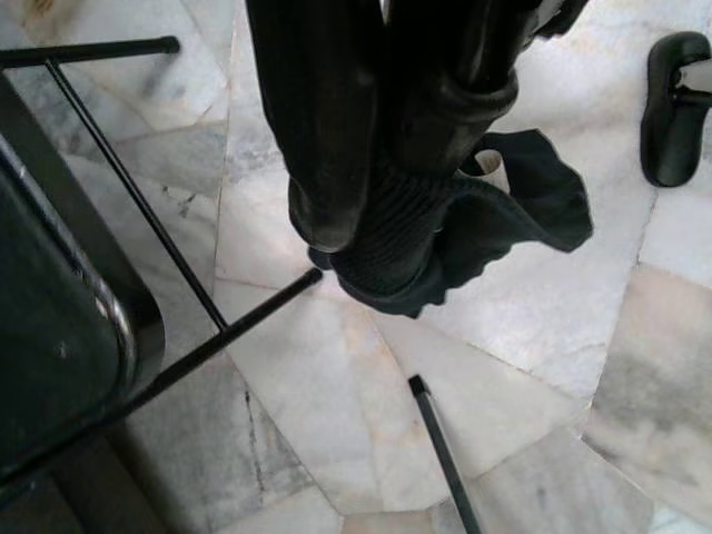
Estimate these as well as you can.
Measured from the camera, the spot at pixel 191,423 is 0.780m away.
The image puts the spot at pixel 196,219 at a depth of 0.709m.
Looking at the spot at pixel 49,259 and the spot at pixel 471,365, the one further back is the spot at pixel 471,365.
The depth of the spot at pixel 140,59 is 0.674m.
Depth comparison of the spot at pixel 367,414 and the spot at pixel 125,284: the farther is the spot at pixel 367,414.
